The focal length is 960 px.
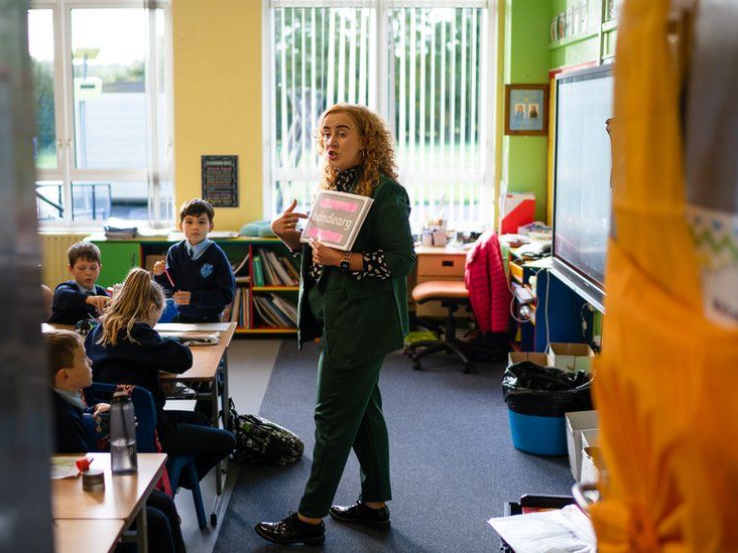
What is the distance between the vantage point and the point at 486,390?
5.92m

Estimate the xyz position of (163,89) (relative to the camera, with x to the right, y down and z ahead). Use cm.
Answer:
(-160, -146, 747)

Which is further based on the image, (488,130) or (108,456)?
(488,130)

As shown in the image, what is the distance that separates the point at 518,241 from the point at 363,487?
3169mm

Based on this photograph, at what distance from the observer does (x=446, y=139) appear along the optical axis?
24.8 ft

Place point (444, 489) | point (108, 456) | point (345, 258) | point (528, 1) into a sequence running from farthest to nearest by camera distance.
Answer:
point (528, 1) → point (444, 489) → point (345, 258) → point (108, 456)

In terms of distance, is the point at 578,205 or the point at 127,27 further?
the point at 127,27

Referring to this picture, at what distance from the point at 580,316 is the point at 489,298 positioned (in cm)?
105

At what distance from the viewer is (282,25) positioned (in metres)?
7.44

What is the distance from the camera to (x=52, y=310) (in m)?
4.54

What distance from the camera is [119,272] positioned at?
7.15m

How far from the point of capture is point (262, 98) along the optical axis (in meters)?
7.40

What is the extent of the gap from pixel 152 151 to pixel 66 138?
72cm

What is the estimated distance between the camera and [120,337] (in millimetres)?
3530

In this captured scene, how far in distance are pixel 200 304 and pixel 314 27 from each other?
309 centimetres

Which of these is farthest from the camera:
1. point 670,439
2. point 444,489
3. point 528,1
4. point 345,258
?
point 528,1

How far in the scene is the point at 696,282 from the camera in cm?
78

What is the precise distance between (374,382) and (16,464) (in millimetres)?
2713

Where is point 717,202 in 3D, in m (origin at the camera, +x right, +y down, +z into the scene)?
(0.27, -0.06, 0.76)

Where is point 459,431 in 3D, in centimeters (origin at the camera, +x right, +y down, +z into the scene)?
(48, 82, 509)

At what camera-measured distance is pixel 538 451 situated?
4675mm

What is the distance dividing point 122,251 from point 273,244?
1.13 metres
